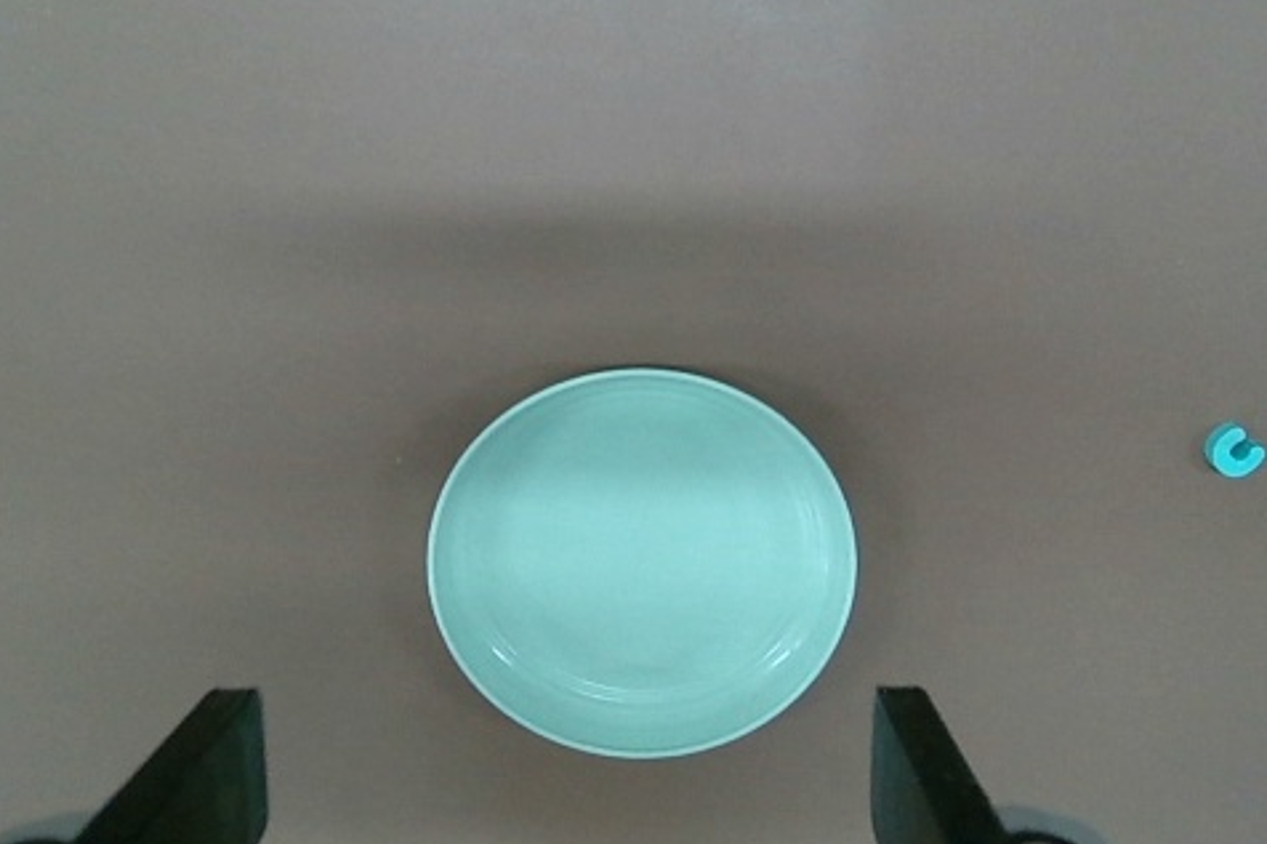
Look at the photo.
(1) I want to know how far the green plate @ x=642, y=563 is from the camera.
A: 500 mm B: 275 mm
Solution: A: 500 mm
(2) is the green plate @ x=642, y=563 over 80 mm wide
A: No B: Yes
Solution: B: Yes
